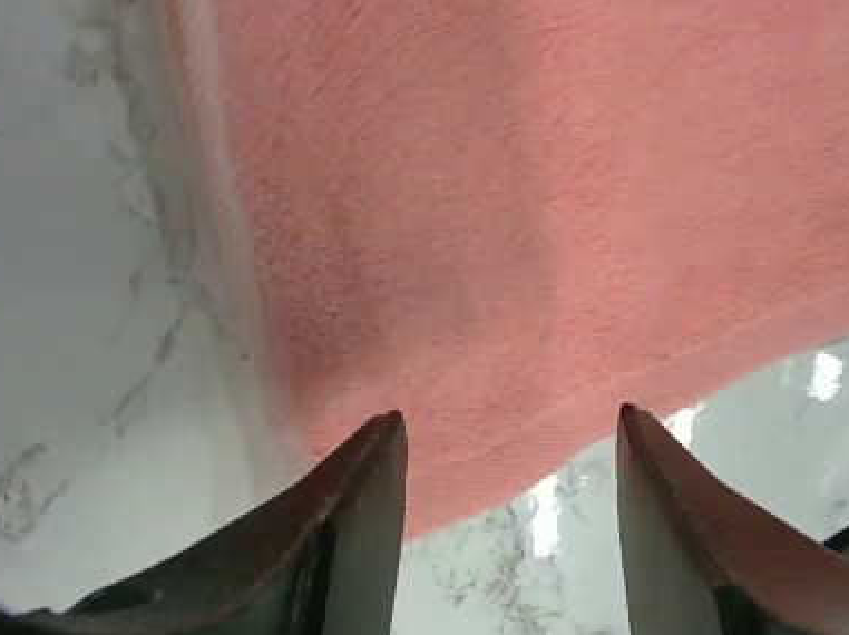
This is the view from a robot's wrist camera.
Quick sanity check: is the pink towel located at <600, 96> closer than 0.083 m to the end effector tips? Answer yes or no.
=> yes
